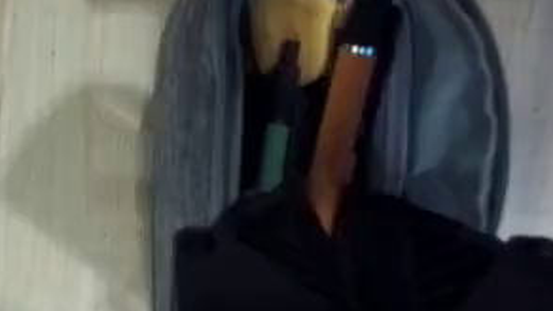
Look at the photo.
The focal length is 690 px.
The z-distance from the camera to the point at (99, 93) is 0.296 m.
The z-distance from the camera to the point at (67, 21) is 0.290 m.
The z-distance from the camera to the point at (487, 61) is 0.239 m.
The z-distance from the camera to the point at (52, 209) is 0.299 m.
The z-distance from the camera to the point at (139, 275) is 0.310 m.
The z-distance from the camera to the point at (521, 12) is 0.325 m.
